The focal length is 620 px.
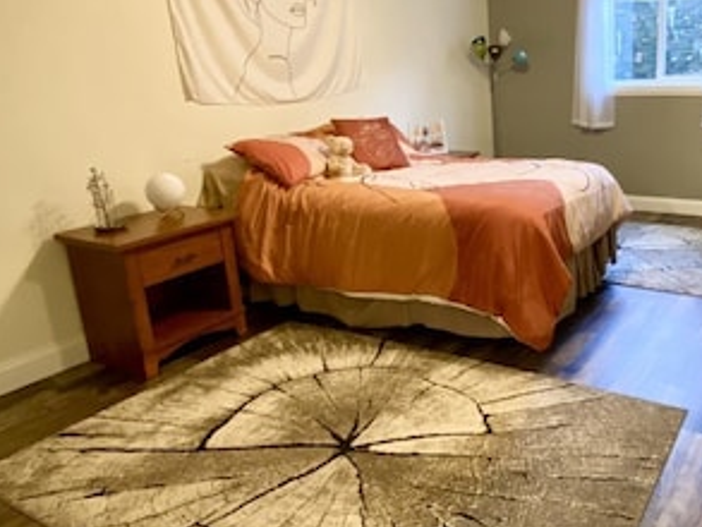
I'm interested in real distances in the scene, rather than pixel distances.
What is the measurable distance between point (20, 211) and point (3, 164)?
0.21 m

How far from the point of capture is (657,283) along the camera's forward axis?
3363mm

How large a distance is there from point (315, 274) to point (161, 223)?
73 cm

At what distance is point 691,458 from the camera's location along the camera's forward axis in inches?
75.1

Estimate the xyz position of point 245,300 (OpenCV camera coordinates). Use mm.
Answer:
(-525, 189, 3726)

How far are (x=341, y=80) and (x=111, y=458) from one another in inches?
108

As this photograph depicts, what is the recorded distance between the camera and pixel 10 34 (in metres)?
2.98

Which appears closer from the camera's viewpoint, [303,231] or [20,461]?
[20,461]

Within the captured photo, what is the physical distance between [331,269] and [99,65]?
4.68 ft

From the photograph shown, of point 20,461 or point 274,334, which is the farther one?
point 274,334

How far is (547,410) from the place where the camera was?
7.59ft

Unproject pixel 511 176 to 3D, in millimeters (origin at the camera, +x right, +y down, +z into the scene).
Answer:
(883, -482, 3260)

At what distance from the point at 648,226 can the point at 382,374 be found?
9.36 feet

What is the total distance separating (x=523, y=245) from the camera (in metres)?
2.62

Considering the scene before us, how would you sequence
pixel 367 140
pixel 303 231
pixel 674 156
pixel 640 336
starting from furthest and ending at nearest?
pixel 674 156
pixel 367 140
pixel 303 231
pixel 640 336

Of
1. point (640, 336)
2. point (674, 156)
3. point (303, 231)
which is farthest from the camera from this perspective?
point (674, 156)

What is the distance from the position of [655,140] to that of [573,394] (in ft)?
10.8

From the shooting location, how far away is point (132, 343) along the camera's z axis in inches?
120

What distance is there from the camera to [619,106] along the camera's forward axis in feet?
16.1

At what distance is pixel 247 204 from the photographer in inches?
135

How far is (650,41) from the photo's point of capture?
4.65 metres

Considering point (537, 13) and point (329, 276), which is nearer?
point (329, 276)

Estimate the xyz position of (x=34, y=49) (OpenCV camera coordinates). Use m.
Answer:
(-1.29, -0.94, 3.05)
